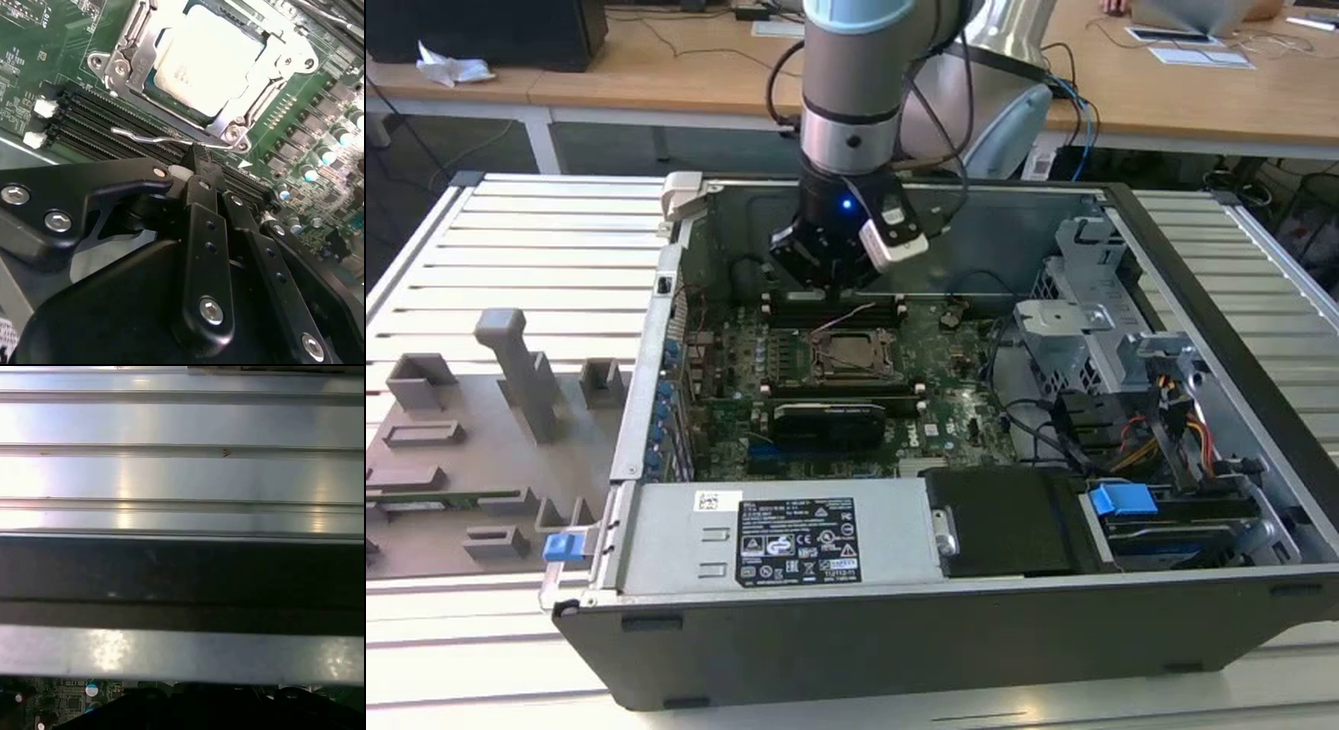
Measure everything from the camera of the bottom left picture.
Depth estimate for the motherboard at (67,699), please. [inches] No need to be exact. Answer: 7 in.
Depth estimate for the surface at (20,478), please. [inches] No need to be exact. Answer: 9 in.
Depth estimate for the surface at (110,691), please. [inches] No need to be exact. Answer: 7 in.
